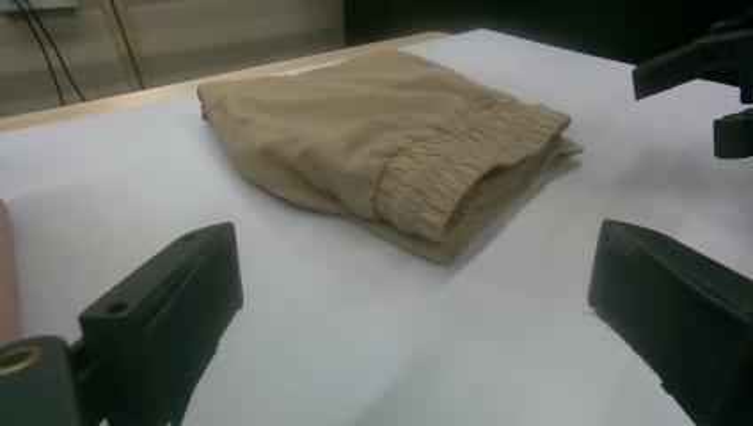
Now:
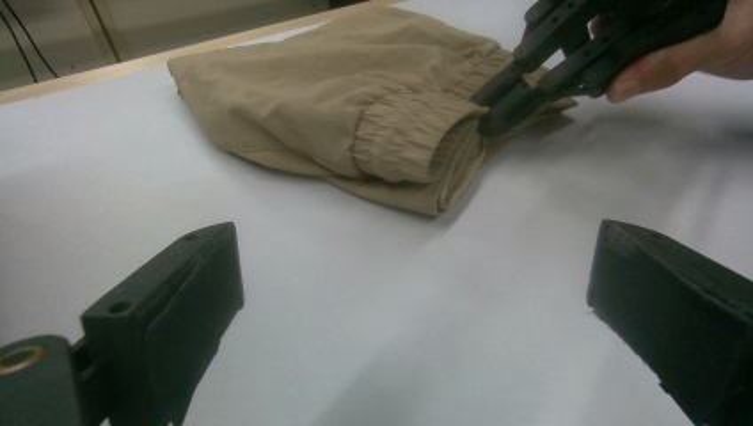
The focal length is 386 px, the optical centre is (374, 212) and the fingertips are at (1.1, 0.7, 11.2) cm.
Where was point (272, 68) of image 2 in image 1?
[302, 109]
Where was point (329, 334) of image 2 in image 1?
[336, 358]
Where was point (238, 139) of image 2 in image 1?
[267, 176]
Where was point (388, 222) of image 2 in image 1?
[402, 263]
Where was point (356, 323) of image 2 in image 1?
[363, 350]
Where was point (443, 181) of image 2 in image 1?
[457, 240]
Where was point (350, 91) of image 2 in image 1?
[377, 139]
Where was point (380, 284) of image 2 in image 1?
[391, 319]
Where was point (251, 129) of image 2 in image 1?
[279, 168]
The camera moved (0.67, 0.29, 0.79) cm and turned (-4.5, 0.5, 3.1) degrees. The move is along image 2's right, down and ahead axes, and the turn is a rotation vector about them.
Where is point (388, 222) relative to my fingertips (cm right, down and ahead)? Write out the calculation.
Match in image 1: (402, 263)
Lens distortion: small
Without the rotation = (402, 263) rotated by (4.5, -0.5, -3.1) degrees = (400, 231)
Shift in x = 400 - 388 = 12 px
Pixels from centre = 400 - 374 = 26 px
Depth = (focal length * move right - pixels from centre * move ahead) / shift = (386 * 0.67 - 26 * 0.79) / 12 = (258.62 - 20.54) / 12 = 238.08 / 12 = 19.8 cm
Right of the camera = (x - centre x) * depth / focal length = (388 - 374) * 19.8 / 386 = 0.7 cm
Down from the camera = (y - centre y) * depth / focal length = (222 - 212) * 19.8 / 386 = 0.5 cm
Offset = (right, down, depth) - fingertips = (0.7, 0.5, 19.8) - (1.1, 0.7, 11.2) = (-0.4, -0.2, 8.6) cm
Between the fingers? no
